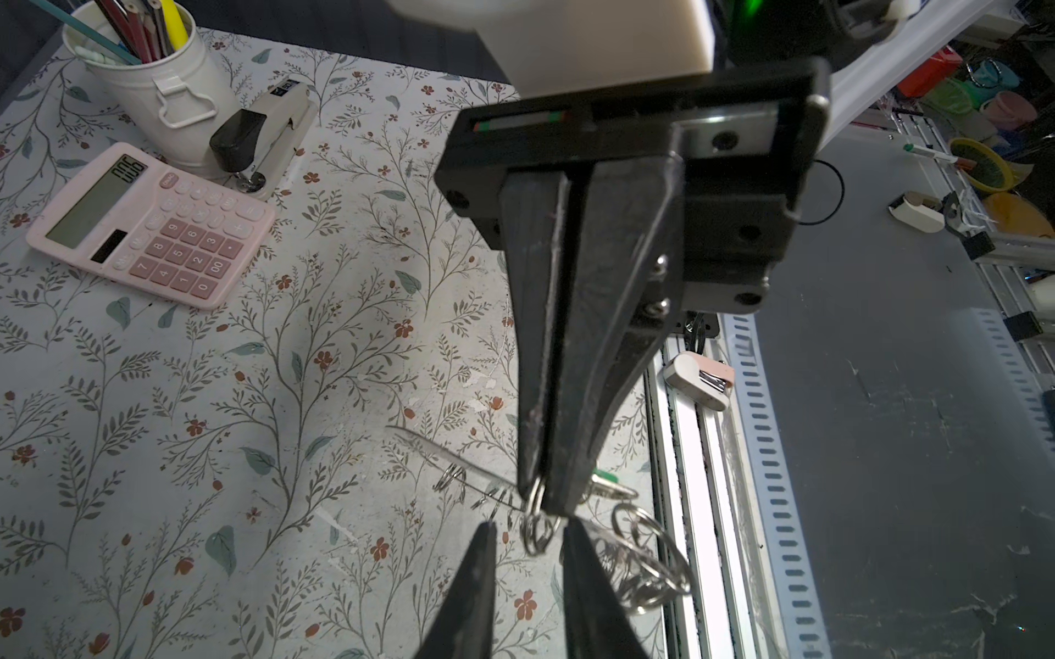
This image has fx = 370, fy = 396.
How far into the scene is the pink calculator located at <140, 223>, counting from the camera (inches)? 13.5
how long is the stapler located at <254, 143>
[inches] 5.5
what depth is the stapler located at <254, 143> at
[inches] 14.6
